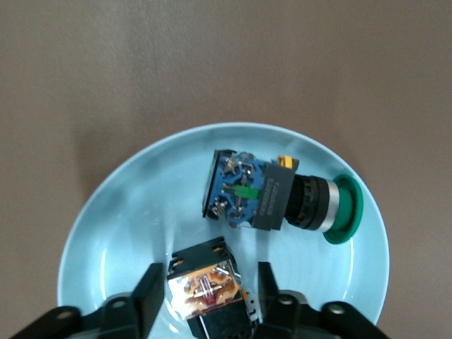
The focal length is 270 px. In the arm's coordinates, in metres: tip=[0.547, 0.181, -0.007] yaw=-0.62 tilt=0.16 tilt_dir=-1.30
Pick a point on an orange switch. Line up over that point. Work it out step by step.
Orange switch: at (210, 291)
Spot straight below the gripper: (211, 276)
Offset right in the picture ≈ -0.002 m
Offset up in the picture ≈ 0.010 m (measured parallel to the ground, though from here the point appears below the landing spot)
Picture right, in the arm's axes = (cos(yaw), sin(yaw)) = (cos(-0.62), sin(-0.62)) = (0.814, -0.581)
Picture up, in the arm's axes = (-sin(yaw), cos(yaw)) = (0.581, 0.814)
Move = offset right * picture right + offset up * picture up = -0.002 * (0.814, -0.581) + 0.010 * (0.581, 0.814) = (0.004, 0.009) m
Goal = tip + move = (0.547, 0.181) + (0.004, 0.009) = (0.551, 0.190) m
Length of the move = sqrt(0.004^2 + 0.009^2) = 0.010 m
Lined up already (within 0.02 m)? 0.010 < 0.02, so yes
